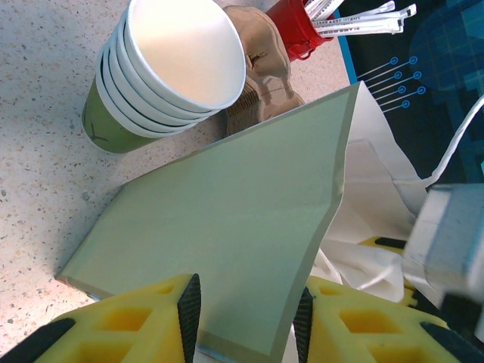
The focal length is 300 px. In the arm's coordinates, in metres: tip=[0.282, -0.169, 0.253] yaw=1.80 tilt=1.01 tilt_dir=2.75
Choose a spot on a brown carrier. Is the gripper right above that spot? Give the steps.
Brown carrier: pixel (261, 68)
Where the gripper would land: (245, 289)
Gap right in the image ≈ 0.177 m
Gap up in the image ≈ 0.267 m
Image right, in the arm's axes = (cos(yaw), sin(yaw)) = (cos(1.80), sin(1.80)) = (-0.227, 0.974)
Image up, in the arm's axes = (-sin(yaw), cos(yaw)) = (-0.974, -0.227)
Move = gap right · image right + gap up · image up = 0.177 · (-0.227, 0.974) + 0.267 · (-0.974, -0.227) = (-0.300, 0.112) m
New position = tip + move = (0.282, -0.169) + (-0.300, 0.112) = (-0.018, -0.057) m
Length of the move = √((-0.300)² + 0.112²) = 0.320 m
Lined up (within 0.02 m)? 0.320 ≥ 0.02, so no
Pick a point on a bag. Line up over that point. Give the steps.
Bag: pixel (228, 228)
Where the gripper would land: (245, 289)
Gap right in the image ≈ 0.007 m (measured parallel to the ground, though from here the point appears left of the landing spot)
Gap up in the image ≈ 0.022 m
Image right, in the arm's axes = (cos(yaw), sin(yaw)) = (cos(1.80), sin(1.80)) = (-0.227, 0.974)
Image up, in the arm's axes = (-sin(yaw), cos(yaw)) = (-0.974, -0.227)
Move = gap right · image right + gap up · image up = 0.007 · (-0.227, 0.974) + 0.022 · (-0.974, -0.227) = (-0.023, 0.002) m
New position = tip + move = (0.282, -0.169) + (-0.023, 0.002) = (0.259, -0.167) m
Length of the move = √((-0.023)² + 0.002²) = 0.023 m
Lined up already (within 0.02 m)? 0.023 ≥ 0.02, so no
